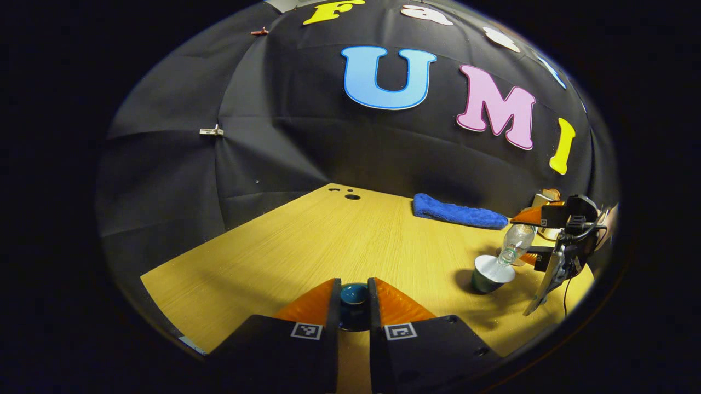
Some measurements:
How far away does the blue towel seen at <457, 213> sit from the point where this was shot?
51.1 centimetres
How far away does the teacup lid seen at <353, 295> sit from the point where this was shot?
11.2 centimetres
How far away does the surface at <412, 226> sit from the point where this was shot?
42.2 centimetres
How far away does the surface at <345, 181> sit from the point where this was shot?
71.7 centimetres
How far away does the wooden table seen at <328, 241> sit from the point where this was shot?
31.0 centimetres
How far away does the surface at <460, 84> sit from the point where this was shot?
38.4 centimetres
